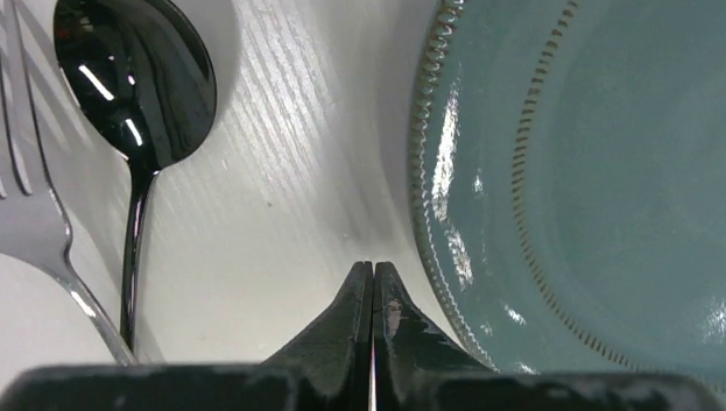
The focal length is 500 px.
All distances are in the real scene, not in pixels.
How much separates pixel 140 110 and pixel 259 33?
0.035m

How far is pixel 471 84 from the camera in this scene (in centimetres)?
12.4

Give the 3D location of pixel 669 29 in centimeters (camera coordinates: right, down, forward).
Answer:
(7.4, -4.2, 11.8)

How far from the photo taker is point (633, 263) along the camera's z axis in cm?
14.5

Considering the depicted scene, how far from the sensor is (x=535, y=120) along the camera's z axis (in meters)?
0.128

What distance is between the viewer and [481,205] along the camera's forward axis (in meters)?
0.135

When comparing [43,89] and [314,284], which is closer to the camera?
[43,89]

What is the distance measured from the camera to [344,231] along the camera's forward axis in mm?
154

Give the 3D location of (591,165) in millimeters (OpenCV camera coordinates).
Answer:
(61, -11, 133)

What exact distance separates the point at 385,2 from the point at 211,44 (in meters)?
0.046

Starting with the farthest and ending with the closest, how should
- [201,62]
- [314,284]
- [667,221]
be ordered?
[314,284] > [667,221] > [201,62]

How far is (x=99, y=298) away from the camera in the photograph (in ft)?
0.557

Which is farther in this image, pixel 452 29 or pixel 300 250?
pixel 300 250

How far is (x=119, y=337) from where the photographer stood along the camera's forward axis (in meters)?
0.166

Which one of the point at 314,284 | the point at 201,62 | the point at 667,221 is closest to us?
the point at 201,62

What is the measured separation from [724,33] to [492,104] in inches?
2.26

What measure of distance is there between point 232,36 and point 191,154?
0.034 metres

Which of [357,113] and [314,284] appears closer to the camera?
[357,113]

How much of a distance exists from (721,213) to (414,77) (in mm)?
95

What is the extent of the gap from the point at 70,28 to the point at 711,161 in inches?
6.41

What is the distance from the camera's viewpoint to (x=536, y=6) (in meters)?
0.117

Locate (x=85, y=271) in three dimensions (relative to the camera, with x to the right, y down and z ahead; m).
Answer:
(-0.090, 0.021, 0.165)

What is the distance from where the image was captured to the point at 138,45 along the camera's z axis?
0.370ft
